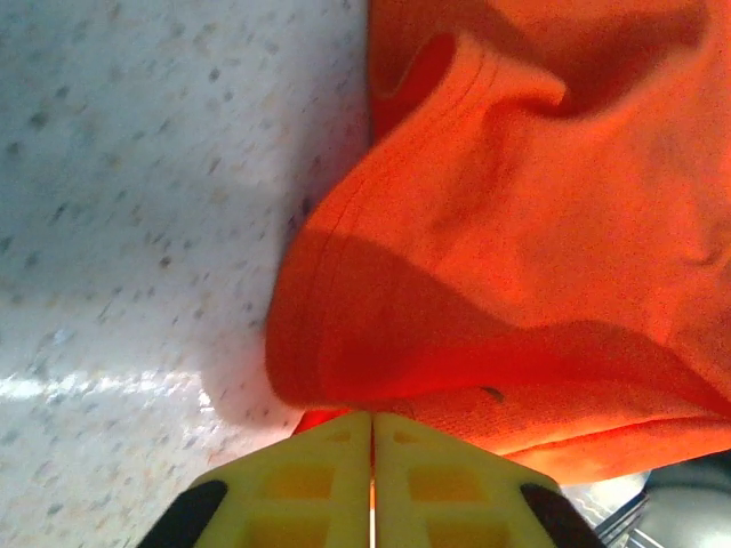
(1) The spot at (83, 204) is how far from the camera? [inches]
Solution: About 3.7 in
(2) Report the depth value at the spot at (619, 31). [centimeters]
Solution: About 17.8 cm
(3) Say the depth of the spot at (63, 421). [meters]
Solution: About 0.106 m
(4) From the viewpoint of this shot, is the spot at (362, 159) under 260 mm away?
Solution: Yes
